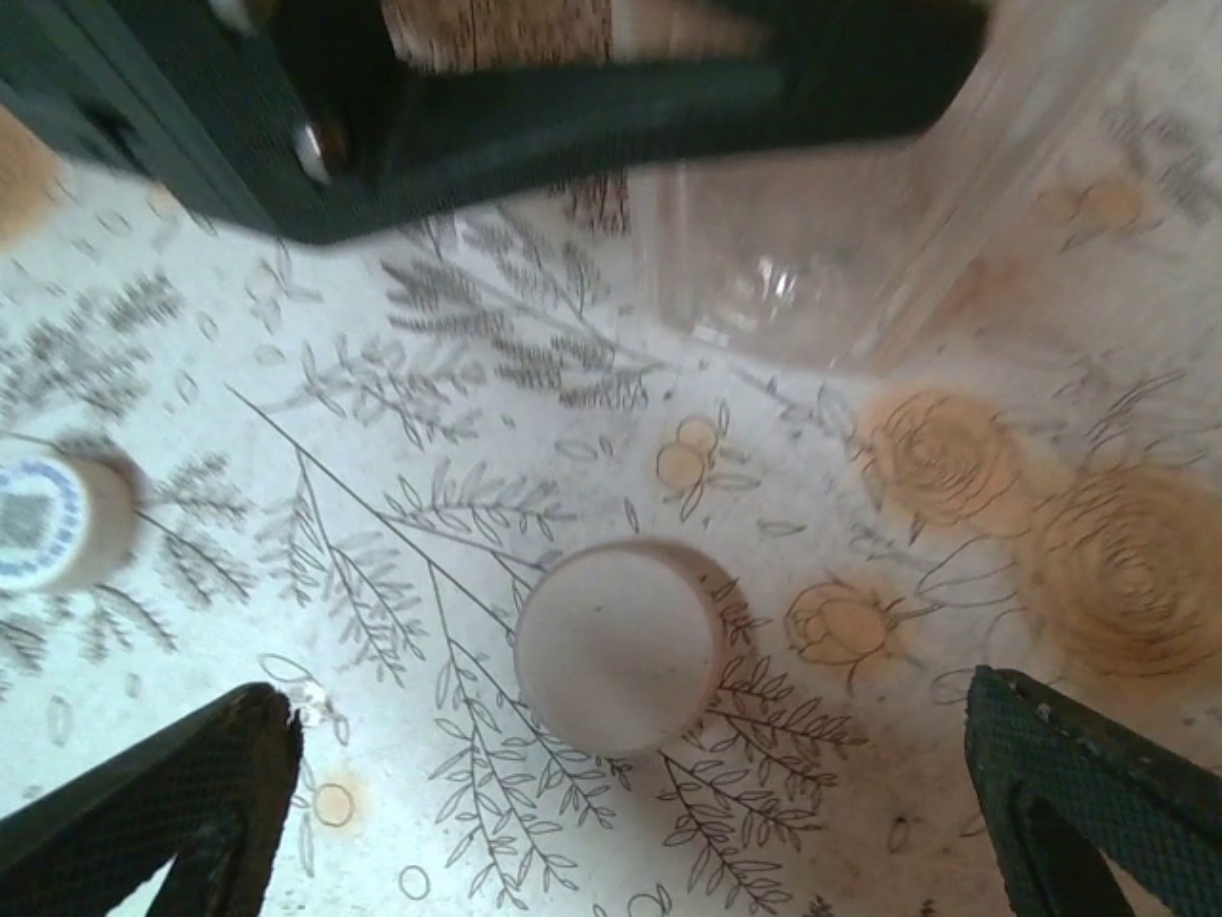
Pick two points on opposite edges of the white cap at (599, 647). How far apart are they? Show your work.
Physical span: about 4.0 cm
Endpoints: (514, 647), (724, 647)
Apparent span = 724 - 514 = 210 px
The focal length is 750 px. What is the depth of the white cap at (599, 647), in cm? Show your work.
Depth = focal length * physical span / apparent span = 750 * 4.0 / 210 = 14.3 cm
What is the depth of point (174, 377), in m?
0.170
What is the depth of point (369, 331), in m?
0.168
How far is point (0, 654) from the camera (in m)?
0.161
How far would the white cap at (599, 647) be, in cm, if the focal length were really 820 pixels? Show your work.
Depth = focal length * physical span / apparent span = 820 * 4.0 / 210 = 15.6 cm
